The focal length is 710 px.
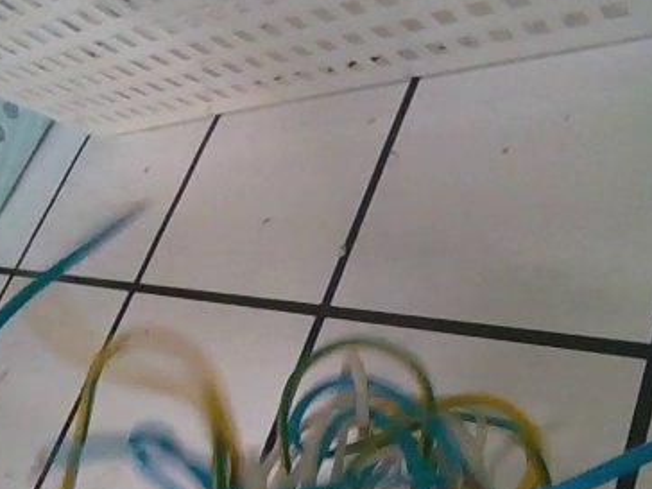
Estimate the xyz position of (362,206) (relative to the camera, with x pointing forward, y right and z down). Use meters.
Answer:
(0.230, 0.012, -0.012)

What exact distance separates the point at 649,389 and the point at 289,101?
17.8cm

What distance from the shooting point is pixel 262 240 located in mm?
251

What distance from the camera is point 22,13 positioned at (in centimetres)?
23.8

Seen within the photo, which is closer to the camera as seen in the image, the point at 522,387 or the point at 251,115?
the point at 522,387

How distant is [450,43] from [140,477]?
166 millimetres

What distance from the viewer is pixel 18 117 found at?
39.5 centimetres

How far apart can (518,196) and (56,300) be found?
0.690 ft

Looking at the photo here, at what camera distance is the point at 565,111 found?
20.2cm

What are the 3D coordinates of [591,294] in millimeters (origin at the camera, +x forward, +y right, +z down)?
(167, 64, 12)

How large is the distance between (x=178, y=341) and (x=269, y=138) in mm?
86

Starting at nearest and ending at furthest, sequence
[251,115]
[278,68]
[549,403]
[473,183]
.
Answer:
[549,403], [473,183], [278,68], [251,115]

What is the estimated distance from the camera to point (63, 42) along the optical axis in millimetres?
254

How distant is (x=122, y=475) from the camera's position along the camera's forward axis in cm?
23.0

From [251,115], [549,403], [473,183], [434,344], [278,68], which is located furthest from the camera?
[251,115]

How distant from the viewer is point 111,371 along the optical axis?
0.864ft

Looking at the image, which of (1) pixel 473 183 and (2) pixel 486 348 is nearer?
(2) pixel 486 348

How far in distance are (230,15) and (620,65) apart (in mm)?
113

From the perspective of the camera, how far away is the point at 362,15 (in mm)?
206

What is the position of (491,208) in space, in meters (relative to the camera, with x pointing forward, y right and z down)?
(0.199, 0.047, -0.010)

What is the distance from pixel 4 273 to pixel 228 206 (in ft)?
0.485

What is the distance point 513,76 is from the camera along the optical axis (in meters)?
0.222
